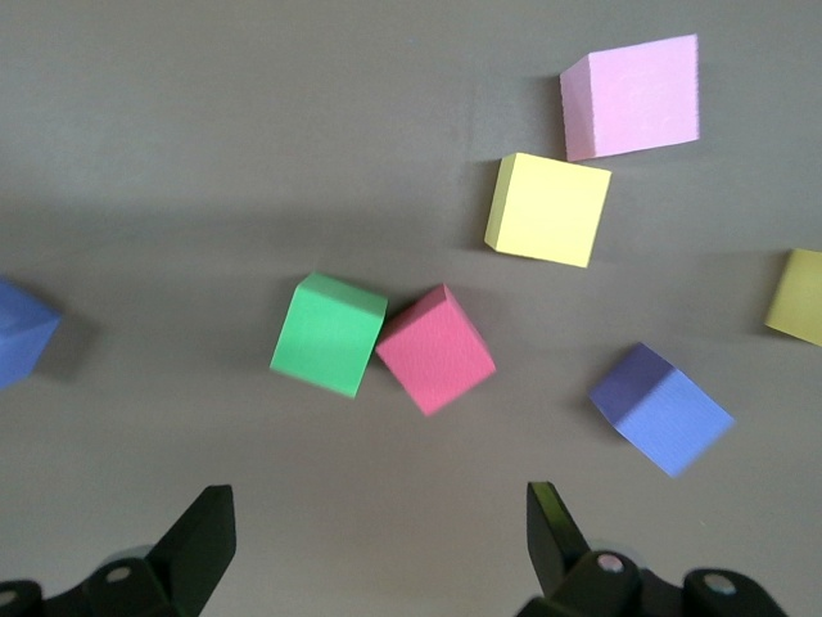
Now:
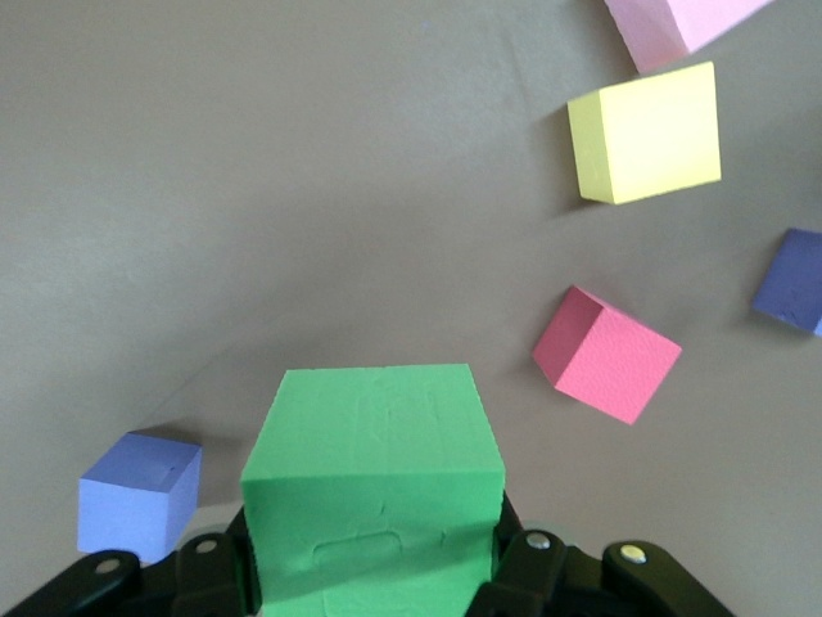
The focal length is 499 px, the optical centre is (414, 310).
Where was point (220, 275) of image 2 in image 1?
[148, 169]
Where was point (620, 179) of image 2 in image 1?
[507, 231]
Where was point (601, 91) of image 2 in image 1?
[519, 154]
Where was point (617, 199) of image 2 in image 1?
[499, 246]
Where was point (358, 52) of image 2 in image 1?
[348, 37]
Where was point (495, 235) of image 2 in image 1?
[400, 241]
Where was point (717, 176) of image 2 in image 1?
[583, 265]
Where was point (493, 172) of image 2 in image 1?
[419, 188]
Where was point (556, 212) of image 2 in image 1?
[459, 245]
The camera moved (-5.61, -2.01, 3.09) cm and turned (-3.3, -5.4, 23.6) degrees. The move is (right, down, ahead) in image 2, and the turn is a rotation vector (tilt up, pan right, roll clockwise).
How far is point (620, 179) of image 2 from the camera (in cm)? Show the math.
In image 1: (507, 231)
Lens distortion: small
Corrected for the turn = (507, 231) rotated by (3.3, 5.4, -23.6) degrees = (510, 159)
Shift in x = 510 − 620 = -110 px
Pixels from centre = 510 − 414 = 96 px
Depth = (focal length × move right − pixels from centre × move ahead) / shift = (499 × (-5.61) − 96 × 3.09) / (-110) = (-2799.39 − 296.64) / (-110) = -3096.03 / (-110) = 28.1 cm
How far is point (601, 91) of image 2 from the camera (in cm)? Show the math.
In image 1: (519, 154)
Lens distortion: small
Corrected for the turn = (519, 154) rotated by (3.3, 5.4, -23.6) degrees = (490, 79)
Shift in x = 490 − 601 = -111 px
Pixels from centre = 490 − 414 = 76 px
Depth = (focal length × move right − pixels from centre × move ahead) / shift = (499 × (-5.61) − 76 × 3.09) / (-111) = (-2799.39 − 234.84) / (-111) = -3034.23 / (-111) = 27.3 cm
